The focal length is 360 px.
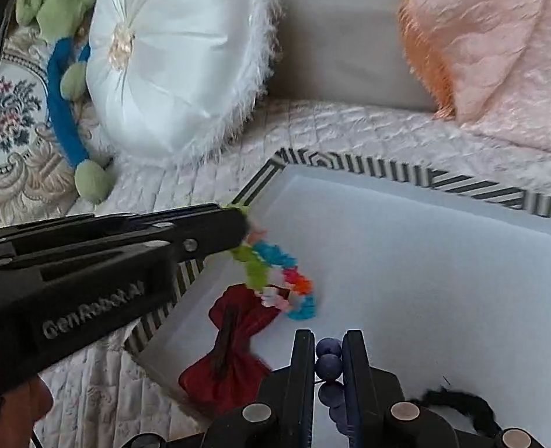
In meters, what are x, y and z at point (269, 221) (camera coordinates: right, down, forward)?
(-0.005, -0.002, 0.326)

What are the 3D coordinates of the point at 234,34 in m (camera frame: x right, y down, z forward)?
(-0.049, -0.205, 0.352)

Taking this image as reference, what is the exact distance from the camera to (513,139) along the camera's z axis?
282 mm

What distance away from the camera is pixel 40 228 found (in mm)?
130

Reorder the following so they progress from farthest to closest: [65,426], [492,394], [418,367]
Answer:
1. [65,426]
2. [418,367]
3. [492,394]

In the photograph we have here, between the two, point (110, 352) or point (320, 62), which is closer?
point (110, 352)

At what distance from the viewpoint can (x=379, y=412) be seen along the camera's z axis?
0.243 ft

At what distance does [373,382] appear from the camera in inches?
3.39

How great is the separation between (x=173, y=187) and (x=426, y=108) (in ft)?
1.064

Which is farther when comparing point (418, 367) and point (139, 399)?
point (139, 399)

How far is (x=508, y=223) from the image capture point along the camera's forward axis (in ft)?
0.727

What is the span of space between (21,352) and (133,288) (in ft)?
0.114

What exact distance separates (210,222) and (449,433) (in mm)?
121

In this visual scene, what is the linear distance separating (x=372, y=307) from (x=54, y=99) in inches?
24.66

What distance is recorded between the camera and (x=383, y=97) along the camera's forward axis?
42.2 centimetres

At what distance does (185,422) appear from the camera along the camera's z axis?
22.7 centimetres

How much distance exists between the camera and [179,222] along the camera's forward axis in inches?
5.63
